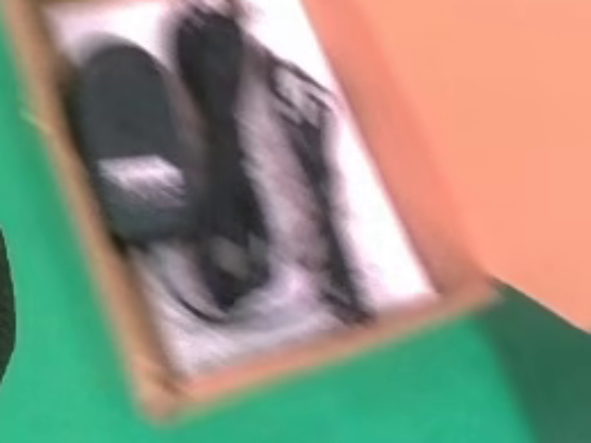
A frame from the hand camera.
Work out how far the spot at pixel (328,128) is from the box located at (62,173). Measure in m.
0.150 m
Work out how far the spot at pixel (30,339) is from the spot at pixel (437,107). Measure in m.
0.240 m
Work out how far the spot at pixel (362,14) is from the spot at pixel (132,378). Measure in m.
0.231 m
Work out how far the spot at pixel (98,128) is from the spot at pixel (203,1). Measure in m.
0.120 m
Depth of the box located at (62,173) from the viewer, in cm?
48.7 cm
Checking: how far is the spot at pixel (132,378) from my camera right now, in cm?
46.4 cm
